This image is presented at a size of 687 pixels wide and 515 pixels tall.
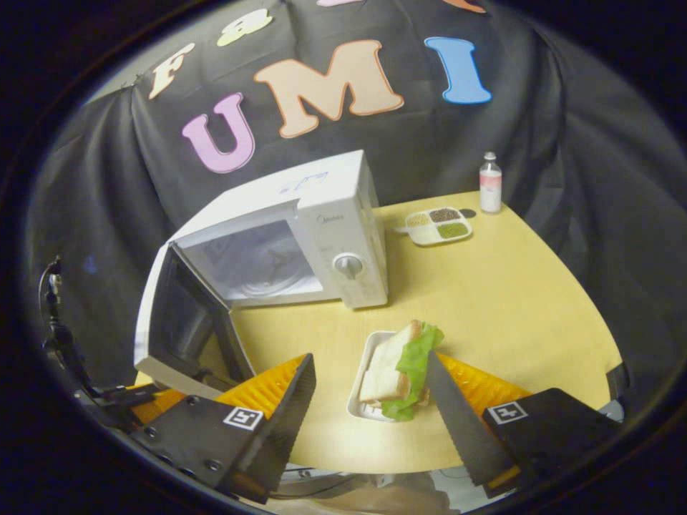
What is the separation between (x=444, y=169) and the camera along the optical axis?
1.947 ft

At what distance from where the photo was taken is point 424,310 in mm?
364

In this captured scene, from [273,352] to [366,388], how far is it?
0.225m

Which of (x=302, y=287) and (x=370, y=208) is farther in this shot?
(x=302, y=287)

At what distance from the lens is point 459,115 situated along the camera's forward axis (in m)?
0.461

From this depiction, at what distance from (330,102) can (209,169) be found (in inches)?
18.38

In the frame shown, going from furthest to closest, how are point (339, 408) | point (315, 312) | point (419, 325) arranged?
point (315, 312) > point (339, 408) > point (419, 325)

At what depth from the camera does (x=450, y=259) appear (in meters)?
0.437

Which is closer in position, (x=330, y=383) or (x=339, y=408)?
(x=339, y=408)

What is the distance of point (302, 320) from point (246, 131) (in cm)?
62.4

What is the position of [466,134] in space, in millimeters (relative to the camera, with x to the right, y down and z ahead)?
(338, -408, 501)

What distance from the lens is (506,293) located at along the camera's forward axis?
0.323 m

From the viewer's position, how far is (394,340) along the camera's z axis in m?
0.254

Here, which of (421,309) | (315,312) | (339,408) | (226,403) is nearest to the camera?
(226,403)

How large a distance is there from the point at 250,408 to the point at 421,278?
401 millimetres

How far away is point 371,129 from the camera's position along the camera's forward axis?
53.8 cm

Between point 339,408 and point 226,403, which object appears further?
point 339,408

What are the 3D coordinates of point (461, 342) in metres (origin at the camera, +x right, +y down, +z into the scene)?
(0.174, 0.145, 0.291)

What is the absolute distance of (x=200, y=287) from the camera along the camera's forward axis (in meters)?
0.451

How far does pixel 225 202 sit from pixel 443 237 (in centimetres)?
49.5

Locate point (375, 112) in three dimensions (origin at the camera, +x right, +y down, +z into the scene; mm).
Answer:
(72, -444, 498)

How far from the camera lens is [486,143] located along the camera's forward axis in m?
0.500

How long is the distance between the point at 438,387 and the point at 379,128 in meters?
0.650
